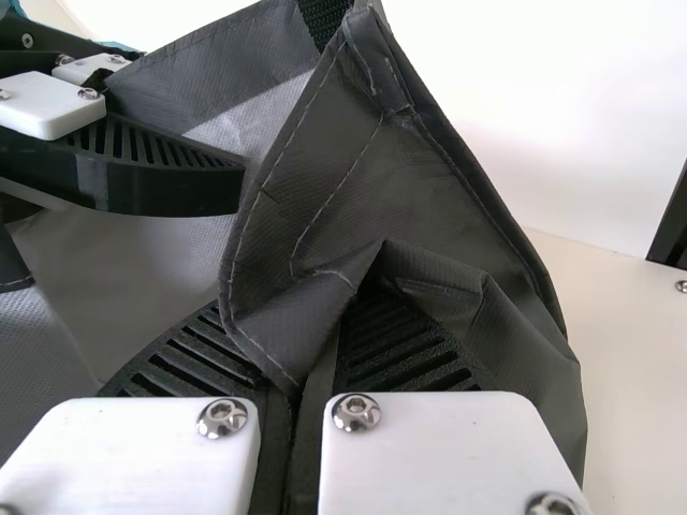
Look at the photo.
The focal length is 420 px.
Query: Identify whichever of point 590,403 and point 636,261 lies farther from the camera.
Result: Point 636,261.
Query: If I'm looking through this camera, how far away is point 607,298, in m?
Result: 0.413 meters.
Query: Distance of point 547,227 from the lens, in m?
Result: 0.467 meters.
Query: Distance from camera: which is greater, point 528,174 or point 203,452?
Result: Point 528,174.
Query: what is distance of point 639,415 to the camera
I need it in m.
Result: 0.350 meters.
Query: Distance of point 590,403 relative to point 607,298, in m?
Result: 0.108 meters.
